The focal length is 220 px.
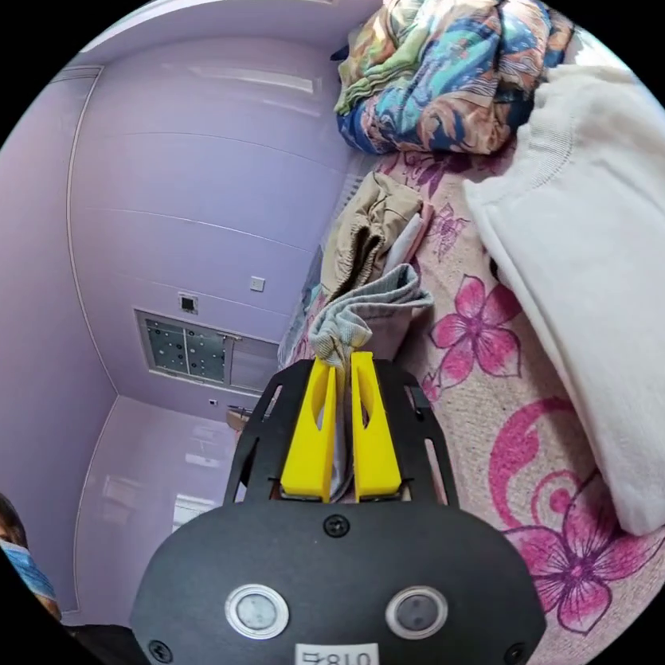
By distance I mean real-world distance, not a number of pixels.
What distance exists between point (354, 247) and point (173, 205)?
4.564 ft

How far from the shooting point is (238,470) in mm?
60

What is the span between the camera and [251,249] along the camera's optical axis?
1291 mm

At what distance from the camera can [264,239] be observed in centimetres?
125.9

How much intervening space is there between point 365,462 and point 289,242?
1.376m

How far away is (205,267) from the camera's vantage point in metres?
1.333

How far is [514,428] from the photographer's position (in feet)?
0.385

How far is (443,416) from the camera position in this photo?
18.6cm

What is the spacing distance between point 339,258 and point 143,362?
8.127 ft

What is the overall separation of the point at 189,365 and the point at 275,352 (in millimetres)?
925

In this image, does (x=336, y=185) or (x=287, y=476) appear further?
(x=336, y=185)

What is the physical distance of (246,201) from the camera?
1112 mm

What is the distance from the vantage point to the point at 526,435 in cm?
10.6

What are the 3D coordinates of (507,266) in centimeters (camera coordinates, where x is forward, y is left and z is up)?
(11.3, -10.9, 4.4)

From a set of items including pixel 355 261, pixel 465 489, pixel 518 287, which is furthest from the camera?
pixel 355 261

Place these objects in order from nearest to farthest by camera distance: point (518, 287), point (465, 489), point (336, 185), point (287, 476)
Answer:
point (287, 476), point (518, 287), point (465, 489), point (336, 185)

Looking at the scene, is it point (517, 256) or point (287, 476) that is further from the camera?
point (517, 256)

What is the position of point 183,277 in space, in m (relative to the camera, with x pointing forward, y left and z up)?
(1.357, 1.030, 0.398)

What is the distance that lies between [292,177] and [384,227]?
105.1 cm

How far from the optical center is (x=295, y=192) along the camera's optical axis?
110.7cm

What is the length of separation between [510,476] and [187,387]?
2629mm

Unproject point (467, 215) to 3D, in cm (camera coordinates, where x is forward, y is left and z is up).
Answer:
(22.6, -16.2, 14.7)

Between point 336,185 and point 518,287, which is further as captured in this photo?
point 336,185
